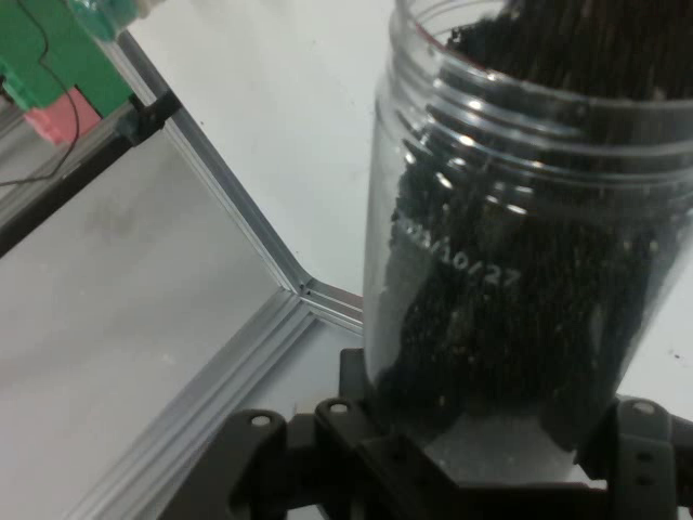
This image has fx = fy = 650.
| the spot at (252,219) depth | 100.6 centimeters |
| spatial distance the spot at (122,431) to the spot at (99,252) | 72.4 centimeters |
| point-to-point distance the spot at (323,244)–the spot at (40,442) | 79.4 centimeters |
